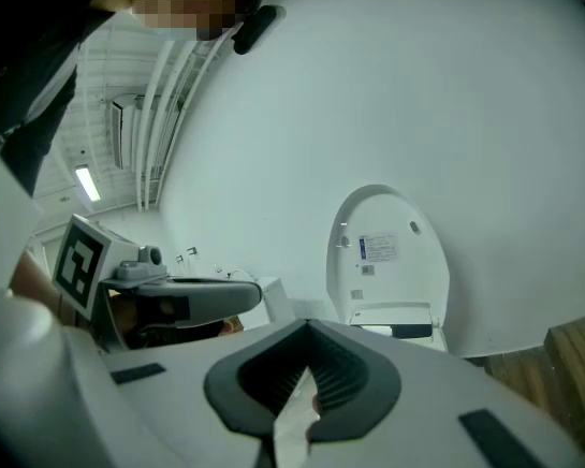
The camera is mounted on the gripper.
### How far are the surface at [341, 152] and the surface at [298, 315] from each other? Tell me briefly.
104.3 cm or so.

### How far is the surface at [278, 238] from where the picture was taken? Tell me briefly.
Maybe 101.8 cm.

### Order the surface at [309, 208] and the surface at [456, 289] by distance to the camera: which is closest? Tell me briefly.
The surface at [456, 289] is closer.

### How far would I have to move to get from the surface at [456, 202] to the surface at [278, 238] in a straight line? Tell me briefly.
I get 91.4 cm.

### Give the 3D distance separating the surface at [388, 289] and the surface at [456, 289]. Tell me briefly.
About 30.6 cm.

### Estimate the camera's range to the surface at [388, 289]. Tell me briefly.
The surface at [388, 289] sits about 52.5 cm away.

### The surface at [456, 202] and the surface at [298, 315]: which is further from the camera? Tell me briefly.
That would be the surface at [298, 315].

